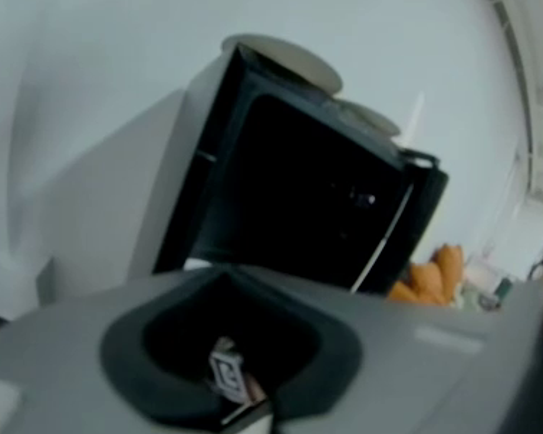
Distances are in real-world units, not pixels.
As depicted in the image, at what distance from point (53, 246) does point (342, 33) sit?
43.56 inches

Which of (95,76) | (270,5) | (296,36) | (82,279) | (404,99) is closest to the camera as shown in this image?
(95,76)

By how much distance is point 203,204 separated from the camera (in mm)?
203

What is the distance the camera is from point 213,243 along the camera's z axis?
23.46 inches

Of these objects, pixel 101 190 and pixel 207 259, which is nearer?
pixel 101 190

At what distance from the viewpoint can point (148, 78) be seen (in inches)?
14.65

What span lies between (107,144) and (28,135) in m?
0.23

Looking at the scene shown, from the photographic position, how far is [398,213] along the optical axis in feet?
1.26

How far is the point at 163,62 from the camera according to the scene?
367mm

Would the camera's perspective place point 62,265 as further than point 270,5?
Yes

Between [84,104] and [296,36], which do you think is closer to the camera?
[84,104]

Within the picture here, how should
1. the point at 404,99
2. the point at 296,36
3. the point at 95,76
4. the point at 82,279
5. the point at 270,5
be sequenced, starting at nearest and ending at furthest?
1. the point at 95,76
2. the point at 270,5
3. the point at 296,36
4. the point at 82,279
5. the point at 404,99

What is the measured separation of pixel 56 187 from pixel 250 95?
1.925 feet

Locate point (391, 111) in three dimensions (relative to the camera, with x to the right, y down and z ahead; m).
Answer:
(0.472, -0.368, 0.731)

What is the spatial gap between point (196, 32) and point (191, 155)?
0.42 meters

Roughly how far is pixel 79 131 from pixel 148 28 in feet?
1.01

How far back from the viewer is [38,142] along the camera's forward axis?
1.048ft

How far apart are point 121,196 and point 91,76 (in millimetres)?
317

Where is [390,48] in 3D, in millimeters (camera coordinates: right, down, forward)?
(464, -561, 603)

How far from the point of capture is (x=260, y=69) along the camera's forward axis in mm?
163

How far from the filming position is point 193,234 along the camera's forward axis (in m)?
0.22

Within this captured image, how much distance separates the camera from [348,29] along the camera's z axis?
51.0 cm

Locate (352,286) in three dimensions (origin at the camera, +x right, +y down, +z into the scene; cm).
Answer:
(16.1, 14.0, 43.9)
